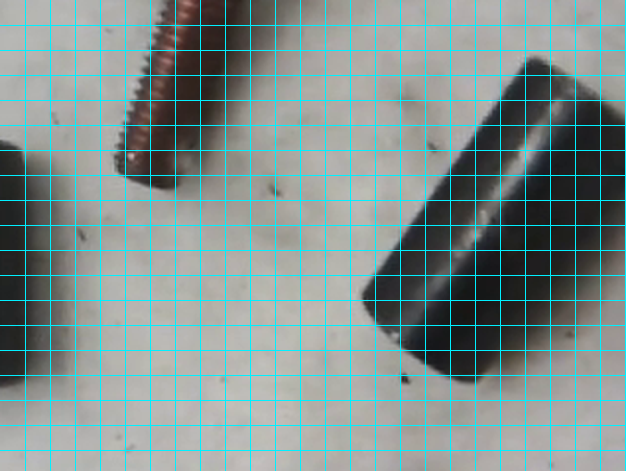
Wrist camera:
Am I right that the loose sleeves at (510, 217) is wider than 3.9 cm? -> No
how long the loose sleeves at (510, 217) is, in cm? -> ~3.4 cm
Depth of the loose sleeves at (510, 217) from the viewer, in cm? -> ~10.3 cm
